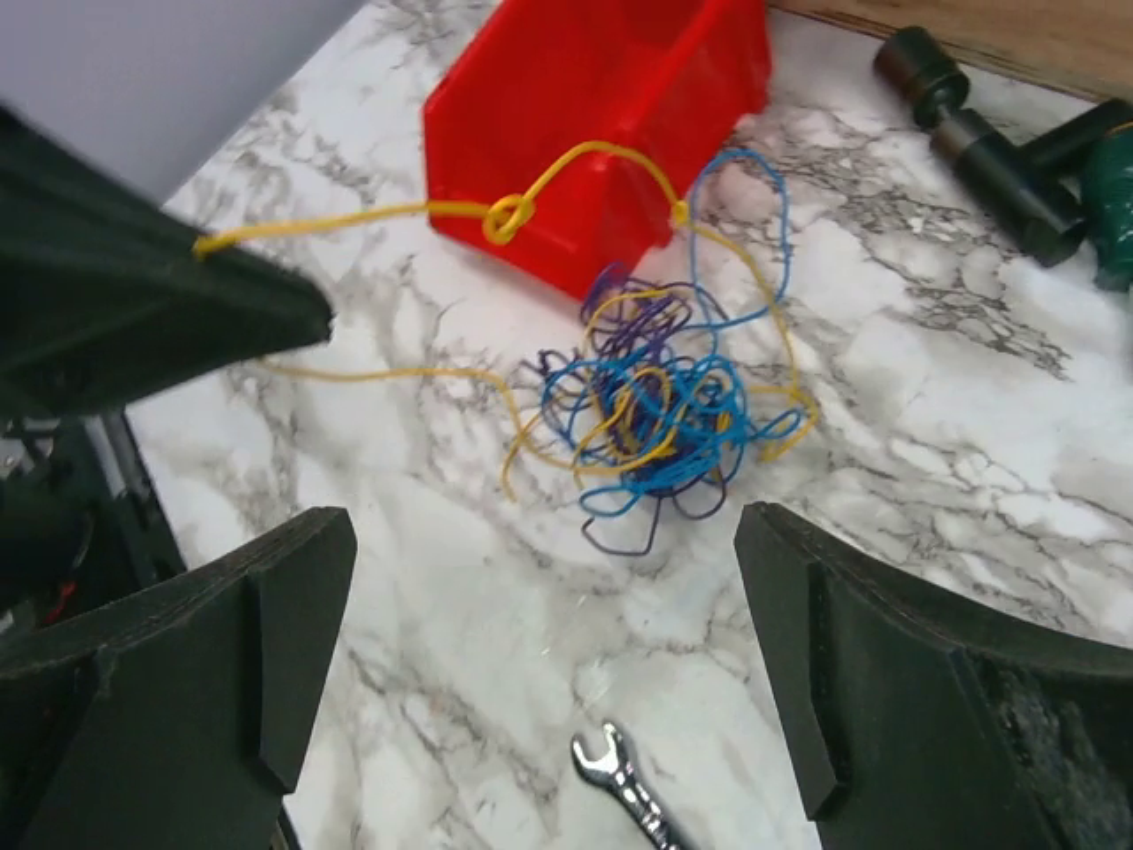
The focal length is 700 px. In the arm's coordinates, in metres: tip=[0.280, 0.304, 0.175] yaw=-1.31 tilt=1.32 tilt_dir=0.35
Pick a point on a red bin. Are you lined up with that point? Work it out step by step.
Red bin: at (659, 78)
Spot straight below the gripper: (695, 628)
Error right in the picture ≈ 0.022 m (measured in the arm's xy plane; from this camera angle, the point appears left of the landing spot)
Error up in the picture ≈ 0.213 m
Picture right, in the arm's axes = (cos(yaw), sin(yaw)) = (cos(-1.31), sin(-1.31)) = (0.258, -0.966)
Picture up, in the arm's axes = (-sin(yaw), cos(yaw)) = (0.966, 0.258)
Move = error right × picture right + error up × picture up = 0.022 × (0.258, -0.966) + 0.213 × (0.966, 0.258) = (0.211, 0.034) m
Goal = tip + move = (0.280, 0.304) + (0.211, 0.034) = (0.491, 0.338) m
Length of the move = √(0.211² + 0.034²) = 0.214 m
Lined up (within 0.02 m)? 0.214 ≥ 0.02, so no
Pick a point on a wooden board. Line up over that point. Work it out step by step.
Wooden board: at (1071, 45)
Spot straight below the gripper: (695, 628)
Error right in the picture ≈ 0.190 m
Error up in the picture ≈ 0.229 m
Picture right, in the arm's axes = (cos(yaw), sin(yaw)) = (cos(-1.31), sin(-1.31)) = (0.258, -0.966)
Picture up, in the arm's axes = (-sin(yaw), cos(yaw)) = (0.966, 0.258)
Move = error right × picture right + error up × picture up = 0.190 × (0.258, -0.966) + 0.229 × (0.966, 0.258) = (0.270, -0.124) m
Goal = tip + move = (0.280, 0.304) + (0.270, -0.124) = (0.550, 0.180) m
Length of the move = √(0.270² + (-0.124)²) = 0.297 m
Lined up before moving (within 0.02 m)? 0.297 ≥ 0.02, so no
